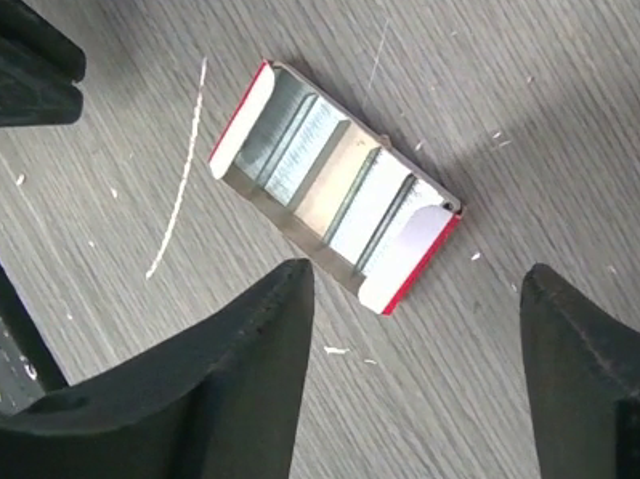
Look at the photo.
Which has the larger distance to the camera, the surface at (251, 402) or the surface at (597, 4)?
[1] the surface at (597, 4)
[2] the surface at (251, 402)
1
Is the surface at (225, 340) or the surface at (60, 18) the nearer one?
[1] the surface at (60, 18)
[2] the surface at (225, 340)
2
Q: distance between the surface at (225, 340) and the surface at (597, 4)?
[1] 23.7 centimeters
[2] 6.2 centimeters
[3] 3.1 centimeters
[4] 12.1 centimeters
4
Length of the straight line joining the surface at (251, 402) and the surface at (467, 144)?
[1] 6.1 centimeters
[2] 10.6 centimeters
2
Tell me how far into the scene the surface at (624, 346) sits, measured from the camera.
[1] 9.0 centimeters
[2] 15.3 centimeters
1
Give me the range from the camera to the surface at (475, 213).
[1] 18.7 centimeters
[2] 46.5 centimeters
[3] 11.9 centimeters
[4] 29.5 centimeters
1
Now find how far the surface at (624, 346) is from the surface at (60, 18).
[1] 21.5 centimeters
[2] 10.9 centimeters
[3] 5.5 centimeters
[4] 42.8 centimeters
1
